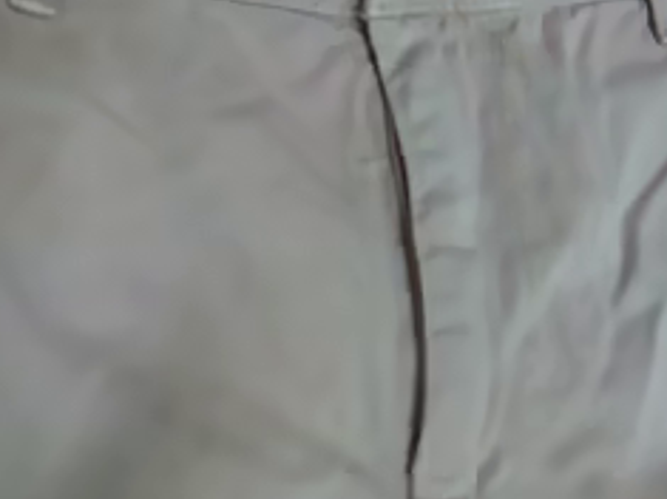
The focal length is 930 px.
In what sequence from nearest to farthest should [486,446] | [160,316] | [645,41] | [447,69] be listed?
1. [160,316]
2. [486,446]
3. [447,69]
4. [645,41]

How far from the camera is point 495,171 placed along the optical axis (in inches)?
11.24

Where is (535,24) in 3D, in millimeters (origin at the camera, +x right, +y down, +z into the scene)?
(62, -71, 302)

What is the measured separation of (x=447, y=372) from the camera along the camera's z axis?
0.876 feet

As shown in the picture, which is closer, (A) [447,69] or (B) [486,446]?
(B) [486,446]

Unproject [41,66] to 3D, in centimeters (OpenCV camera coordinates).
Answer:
(-8.0, -5.0, 24.3)

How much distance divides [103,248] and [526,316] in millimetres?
122

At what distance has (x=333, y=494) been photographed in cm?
24.8

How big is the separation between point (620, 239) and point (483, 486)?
0.085 m

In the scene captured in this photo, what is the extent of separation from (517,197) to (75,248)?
0.131 meters

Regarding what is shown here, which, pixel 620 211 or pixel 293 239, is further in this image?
pixel 620 211

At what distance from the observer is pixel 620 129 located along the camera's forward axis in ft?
0.990

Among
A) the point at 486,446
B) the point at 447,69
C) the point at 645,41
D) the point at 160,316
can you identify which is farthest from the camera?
the point at 645,41

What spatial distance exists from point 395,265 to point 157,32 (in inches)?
3.76

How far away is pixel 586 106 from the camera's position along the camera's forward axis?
11.83 inches

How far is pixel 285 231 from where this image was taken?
262 millimetres

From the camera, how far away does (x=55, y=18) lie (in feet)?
0.813

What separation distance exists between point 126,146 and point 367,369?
0.297 ft

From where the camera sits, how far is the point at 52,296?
232 mm

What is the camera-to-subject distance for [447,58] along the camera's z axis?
0.288 meters

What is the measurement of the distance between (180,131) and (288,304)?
0.187 ft

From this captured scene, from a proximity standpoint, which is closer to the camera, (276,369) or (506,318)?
(276,369)

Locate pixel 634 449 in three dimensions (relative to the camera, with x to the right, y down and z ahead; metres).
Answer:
(0.082, 0.056, 0.279)
